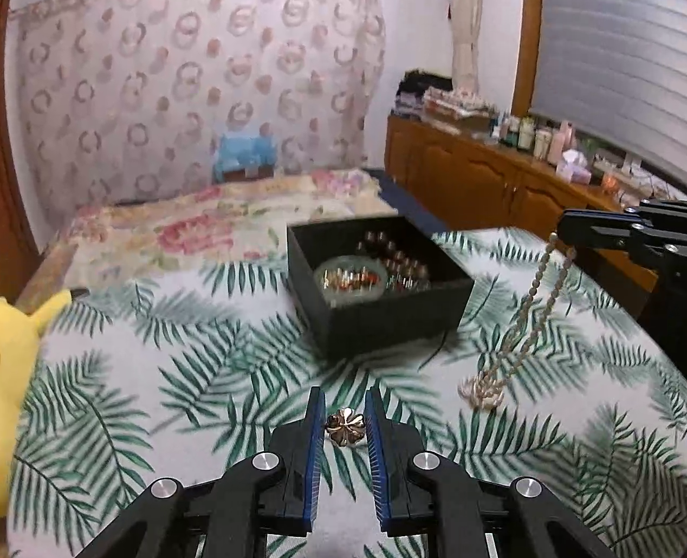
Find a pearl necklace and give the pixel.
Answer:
[484, 391]

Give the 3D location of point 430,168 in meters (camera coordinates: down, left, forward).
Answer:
(-0.667, -0.513, 1.875)

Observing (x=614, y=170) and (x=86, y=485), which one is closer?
(x=86, y=485)

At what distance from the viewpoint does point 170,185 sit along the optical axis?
71.26 inches

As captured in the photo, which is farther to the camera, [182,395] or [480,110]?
[480,110]

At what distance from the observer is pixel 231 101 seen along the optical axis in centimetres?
171.8

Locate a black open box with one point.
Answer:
(378, 292)

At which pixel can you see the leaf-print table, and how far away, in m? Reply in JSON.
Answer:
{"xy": [129, 379], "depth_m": 0.220}

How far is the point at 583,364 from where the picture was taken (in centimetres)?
26.1

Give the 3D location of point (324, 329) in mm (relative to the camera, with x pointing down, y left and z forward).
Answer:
(36, 13, 237)

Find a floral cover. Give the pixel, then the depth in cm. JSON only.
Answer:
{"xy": [216, 222], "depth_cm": 109.7}

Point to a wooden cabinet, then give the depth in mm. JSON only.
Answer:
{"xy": [481, 184], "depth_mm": 1522}

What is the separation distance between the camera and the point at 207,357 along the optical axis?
0.248 meters

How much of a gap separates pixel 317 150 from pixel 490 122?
1.085m

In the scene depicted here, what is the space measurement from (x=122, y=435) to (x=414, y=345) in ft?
0.800

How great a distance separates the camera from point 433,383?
0.241 metres

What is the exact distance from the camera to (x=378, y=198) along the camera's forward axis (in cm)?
133.0

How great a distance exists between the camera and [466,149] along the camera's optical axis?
156.7cm

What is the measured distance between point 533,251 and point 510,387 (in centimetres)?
28.1

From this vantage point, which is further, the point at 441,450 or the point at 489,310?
the point at 489,310

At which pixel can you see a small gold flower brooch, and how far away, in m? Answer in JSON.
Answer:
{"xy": [344, 428], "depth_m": 0.121}

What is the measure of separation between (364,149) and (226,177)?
0.956 m

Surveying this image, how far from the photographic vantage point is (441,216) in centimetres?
187.8
